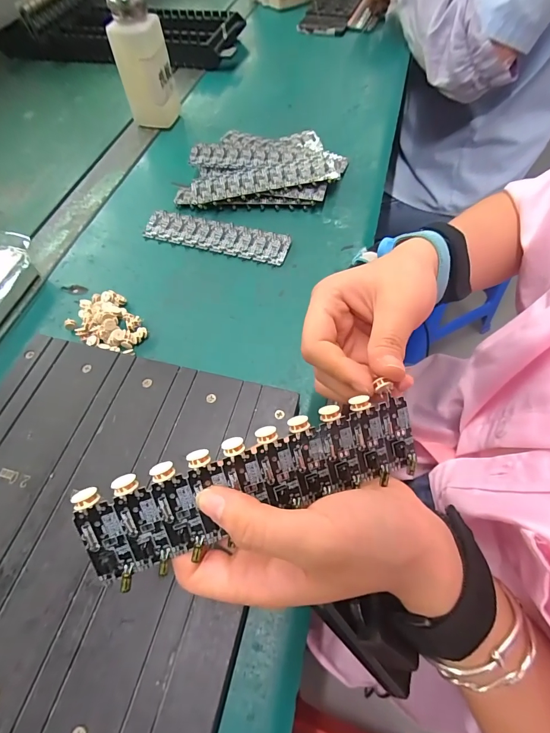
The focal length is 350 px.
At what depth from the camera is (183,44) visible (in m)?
0.526

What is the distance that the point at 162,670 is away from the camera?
186 millimetres

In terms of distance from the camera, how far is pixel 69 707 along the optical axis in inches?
7.06

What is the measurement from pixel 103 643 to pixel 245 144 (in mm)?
479

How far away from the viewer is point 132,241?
0.373 metres

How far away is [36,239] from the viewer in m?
0.376

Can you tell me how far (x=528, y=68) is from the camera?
528 millimetres

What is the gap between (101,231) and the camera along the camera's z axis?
1.243 feet

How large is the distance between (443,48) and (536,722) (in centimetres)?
72.2

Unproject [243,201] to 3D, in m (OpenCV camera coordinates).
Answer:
(-0.034, -0.180, 0.385)

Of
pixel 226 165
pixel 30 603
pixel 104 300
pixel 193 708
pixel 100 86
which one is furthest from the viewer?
pixel 100 86

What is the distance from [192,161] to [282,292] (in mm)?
205

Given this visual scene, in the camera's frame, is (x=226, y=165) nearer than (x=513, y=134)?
Yes

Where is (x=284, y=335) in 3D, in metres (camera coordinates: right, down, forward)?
(0.009, -0.027, 0.307)

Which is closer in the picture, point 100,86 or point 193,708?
point 193,708

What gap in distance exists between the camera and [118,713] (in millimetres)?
178

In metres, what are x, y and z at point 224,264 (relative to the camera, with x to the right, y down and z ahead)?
(-0.051, -0.103, 0.354)

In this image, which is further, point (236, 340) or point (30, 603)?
point (236, 340)

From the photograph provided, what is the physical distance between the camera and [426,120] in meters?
0.651

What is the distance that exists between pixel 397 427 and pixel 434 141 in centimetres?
71.1

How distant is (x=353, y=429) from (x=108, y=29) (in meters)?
0.511

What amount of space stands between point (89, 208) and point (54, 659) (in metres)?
0.406

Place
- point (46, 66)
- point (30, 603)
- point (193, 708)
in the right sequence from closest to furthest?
point (193, 708) < point (30, 603) < point (46, 66)
